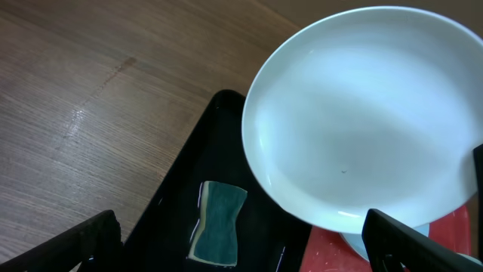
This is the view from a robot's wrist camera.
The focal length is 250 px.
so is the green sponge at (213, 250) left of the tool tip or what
yep
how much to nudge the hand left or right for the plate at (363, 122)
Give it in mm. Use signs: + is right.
96
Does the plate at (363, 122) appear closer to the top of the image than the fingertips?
yep
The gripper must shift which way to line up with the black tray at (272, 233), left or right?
right
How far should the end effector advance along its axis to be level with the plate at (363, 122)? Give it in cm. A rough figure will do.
11
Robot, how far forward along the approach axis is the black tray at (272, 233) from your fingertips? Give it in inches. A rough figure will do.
6
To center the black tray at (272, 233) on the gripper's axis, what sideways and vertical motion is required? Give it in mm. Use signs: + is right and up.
(41, -185)
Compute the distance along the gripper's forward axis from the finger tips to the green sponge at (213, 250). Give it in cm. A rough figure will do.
13
